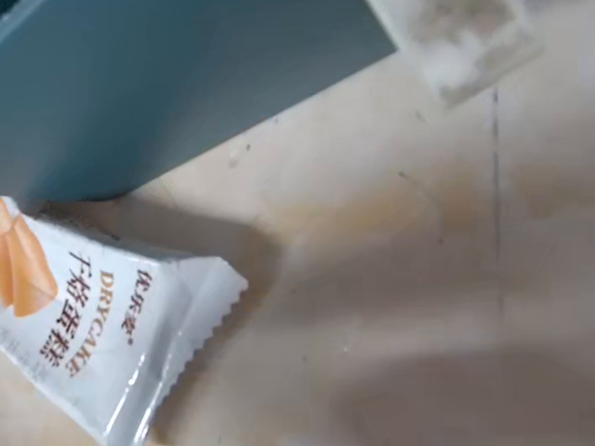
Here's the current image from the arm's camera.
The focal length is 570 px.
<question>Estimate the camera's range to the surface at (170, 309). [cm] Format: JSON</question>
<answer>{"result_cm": 12.3}</answer>
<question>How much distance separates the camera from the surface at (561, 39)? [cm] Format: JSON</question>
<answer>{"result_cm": 11.3}</answer>
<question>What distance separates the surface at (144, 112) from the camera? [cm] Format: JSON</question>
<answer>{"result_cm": 10.8}</answer>
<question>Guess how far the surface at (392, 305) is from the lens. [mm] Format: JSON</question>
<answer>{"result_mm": 121}</answer>
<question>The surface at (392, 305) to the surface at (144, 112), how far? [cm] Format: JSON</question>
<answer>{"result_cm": 6.0}</answer>
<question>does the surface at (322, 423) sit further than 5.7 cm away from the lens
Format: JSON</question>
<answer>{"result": true}</answer>
